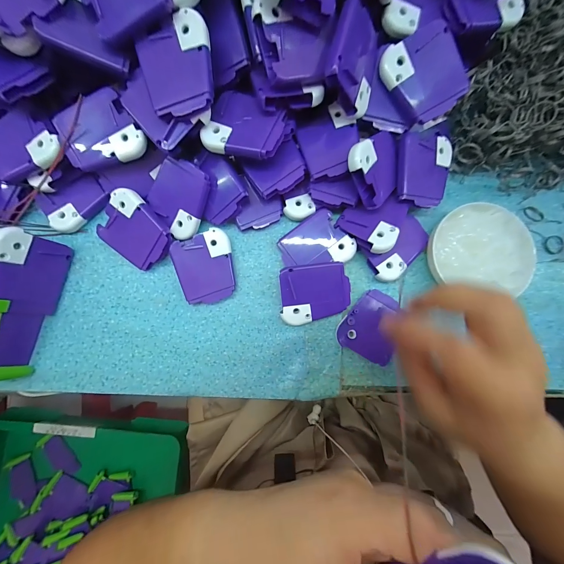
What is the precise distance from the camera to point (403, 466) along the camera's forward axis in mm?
305

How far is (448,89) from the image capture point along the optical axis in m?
0.208

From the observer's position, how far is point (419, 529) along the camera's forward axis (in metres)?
0.112

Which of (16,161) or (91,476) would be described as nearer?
(16,161)

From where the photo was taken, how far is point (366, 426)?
0.333 metres

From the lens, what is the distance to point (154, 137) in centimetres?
20.8

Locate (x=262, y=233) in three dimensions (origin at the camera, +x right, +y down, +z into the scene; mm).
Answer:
(-19, -47, 254)

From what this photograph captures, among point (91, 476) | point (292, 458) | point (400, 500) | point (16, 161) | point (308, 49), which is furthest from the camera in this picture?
point (91, 476)

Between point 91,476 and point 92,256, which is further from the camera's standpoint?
point 91,476

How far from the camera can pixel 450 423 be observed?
0.165m

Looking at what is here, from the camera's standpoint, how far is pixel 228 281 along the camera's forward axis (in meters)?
0.238

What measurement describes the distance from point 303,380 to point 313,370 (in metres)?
0.013

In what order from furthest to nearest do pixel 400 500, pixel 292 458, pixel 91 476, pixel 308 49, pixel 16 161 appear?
pixel 91 476, pixel 292 458, pixel 16 161, pixel 308 49, pixel 400 500

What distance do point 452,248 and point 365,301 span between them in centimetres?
8.8

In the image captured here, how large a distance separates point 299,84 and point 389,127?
8.5 cm

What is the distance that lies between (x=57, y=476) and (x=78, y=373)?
17.79 inches

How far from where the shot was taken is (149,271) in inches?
9.68

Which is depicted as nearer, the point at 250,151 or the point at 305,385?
the point at 250,151

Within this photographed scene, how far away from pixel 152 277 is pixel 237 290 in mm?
80

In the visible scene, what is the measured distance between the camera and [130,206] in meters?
0.228

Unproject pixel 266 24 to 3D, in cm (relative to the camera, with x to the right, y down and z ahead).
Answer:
(-1.0, -16.9, 17.4)

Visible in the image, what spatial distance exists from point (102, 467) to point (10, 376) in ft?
1.331

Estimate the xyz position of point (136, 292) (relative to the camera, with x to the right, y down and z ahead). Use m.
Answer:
(-0.135, 0.010, 0.245)
